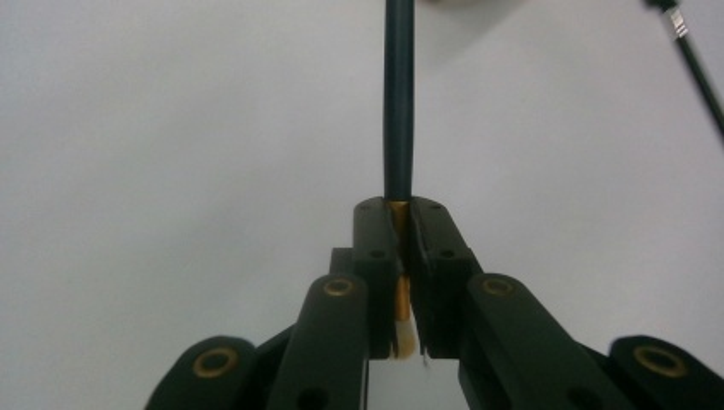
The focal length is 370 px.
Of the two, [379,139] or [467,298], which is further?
[379,139]

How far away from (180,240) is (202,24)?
0.358ft

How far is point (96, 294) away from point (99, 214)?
3.3cm

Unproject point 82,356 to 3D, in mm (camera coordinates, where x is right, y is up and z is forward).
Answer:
(-104, -56, 137)

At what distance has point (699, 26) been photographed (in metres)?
0.238

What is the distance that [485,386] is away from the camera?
0.065m

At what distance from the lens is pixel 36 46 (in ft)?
0.550

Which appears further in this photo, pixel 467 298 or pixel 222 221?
pixel 222 221

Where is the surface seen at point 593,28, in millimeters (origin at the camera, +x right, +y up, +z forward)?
(141, 108, 224)

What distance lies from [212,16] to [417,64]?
4.24 inches

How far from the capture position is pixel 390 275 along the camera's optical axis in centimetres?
7.4

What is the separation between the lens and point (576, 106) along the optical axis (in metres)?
0.205

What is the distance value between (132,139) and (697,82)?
315 mm

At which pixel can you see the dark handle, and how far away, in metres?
(397, 94), 0.080 metres

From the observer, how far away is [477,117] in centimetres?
19.3

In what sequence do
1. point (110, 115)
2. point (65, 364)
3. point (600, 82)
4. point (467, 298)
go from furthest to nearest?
1. point (600, 82)
2. point (110, 115)
3. point (65, 364)
4. point (467, 298)

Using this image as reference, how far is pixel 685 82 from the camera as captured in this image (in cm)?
22.3

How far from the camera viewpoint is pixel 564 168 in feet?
0.632
